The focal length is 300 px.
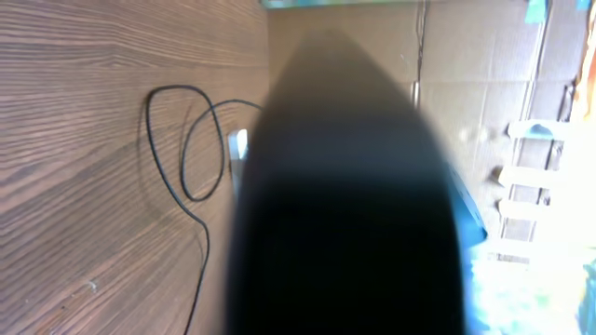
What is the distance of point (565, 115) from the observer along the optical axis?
823 mm

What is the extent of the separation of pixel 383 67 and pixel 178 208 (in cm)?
70.2

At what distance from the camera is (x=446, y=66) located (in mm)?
853

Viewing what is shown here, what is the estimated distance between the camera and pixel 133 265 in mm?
366

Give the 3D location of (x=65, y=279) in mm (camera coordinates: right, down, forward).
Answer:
(-217, 104, 279)

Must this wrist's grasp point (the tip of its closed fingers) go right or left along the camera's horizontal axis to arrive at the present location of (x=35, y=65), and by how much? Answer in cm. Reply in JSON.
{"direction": "left", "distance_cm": 21.7}

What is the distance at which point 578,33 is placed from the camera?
77.2 centimetres

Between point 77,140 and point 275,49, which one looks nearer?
point 77,140

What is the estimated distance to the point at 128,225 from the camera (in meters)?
0.356

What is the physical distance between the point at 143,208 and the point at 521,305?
1.238 metres

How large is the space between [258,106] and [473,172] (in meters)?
0.675

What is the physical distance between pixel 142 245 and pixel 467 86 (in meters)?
0.891

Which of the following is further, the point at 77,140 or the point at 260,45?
the point at 260,45

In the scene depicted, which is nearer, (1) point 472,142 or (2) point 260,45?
(2) point 260,45

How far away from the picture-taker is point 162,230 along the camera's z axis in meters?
0.423

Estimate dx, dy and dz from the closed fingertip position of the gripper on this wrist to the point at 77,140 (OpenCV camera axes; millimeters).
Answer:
(-211, -61, 193)

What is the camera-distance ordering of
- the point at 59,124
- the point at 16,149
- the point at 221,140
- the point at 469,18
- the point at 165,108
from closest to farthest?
the point at 16,149, the point at 59,124, the point at 165,108, the point at 221,140, the point at 469,18

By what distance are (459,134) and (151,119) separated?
837 millimetres

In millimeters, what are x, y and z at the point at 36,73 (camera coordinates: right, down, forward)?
(-218, -79, 249)

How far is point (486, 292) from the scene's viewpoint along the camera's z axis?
3.413 feet

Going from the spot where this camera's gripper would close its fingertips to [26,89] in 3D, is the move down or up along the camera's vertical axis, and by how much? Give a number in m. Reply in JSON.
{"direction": "up", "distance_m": 0.097}

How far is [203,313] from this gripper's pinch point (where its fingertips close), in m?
0.538

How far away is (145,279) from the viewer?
1.281 feet

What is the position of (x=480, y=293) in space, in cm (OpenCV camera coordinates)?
(63.2, 43.8, 104.6)

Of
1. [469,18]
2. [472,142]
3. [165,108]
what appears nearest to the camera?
[165,108]

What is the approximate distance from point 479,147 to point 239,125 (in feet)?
2.296

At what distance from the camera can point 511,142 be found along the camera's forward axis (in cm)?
87.1
